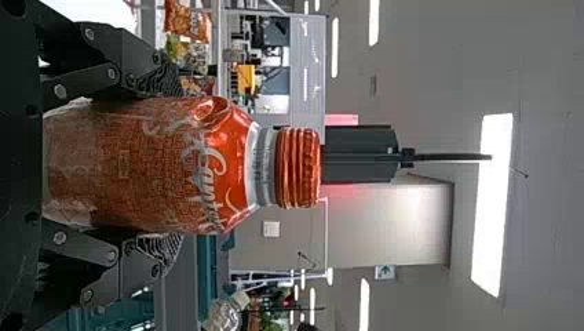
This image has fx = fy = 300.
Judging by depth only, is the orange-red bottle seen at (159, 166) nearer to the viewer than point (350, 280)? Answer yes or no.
Yes.
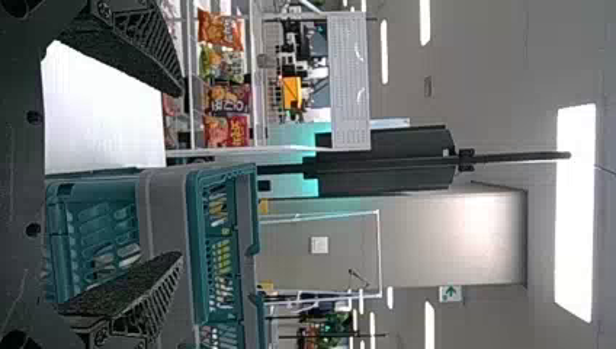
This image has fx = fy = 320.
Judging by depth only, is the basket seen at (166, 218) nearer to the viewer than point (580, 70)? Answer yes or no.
Yes.
